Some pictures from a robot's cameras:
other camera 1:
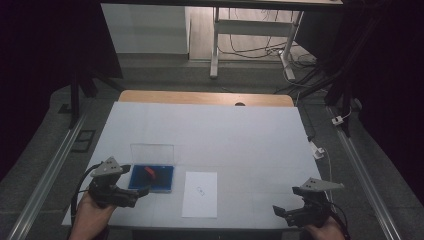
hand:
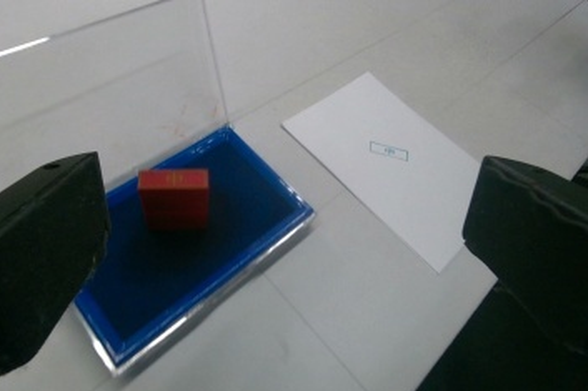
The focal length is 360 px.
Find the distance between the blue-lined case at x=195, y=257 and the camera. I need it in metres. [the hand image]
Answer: 0.194 m
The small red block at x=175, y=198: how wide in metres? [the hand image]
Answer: 0.033 m
